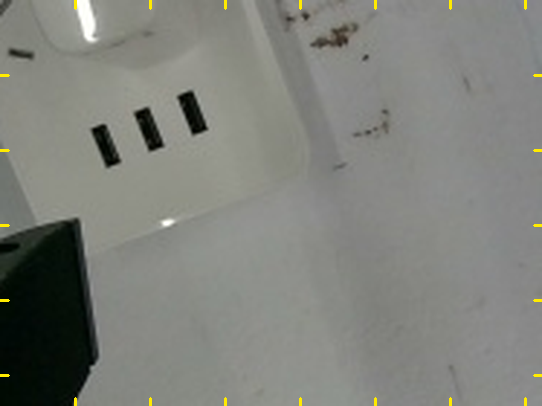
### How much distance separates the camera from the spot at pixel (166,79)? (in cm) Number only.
18.9

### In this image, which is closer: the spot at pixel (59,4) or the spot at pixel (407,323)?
spot at pixel (59,4)

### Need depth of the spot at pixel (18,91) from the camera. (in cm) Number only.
19.2

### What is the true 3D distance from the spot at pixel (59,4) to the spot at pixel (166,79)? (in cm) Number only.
3.7

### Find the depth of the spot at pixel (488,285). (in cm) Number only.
21.9

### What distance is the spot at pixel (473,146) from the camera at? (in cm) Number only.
21.2

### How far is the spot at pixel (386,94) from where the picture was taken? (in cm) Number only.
21.2

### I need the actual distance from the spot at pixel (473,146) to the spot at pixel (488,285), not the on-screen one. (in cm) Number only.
5.0

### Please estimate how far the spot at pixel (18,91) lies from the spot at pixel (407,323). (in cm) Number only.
14.8

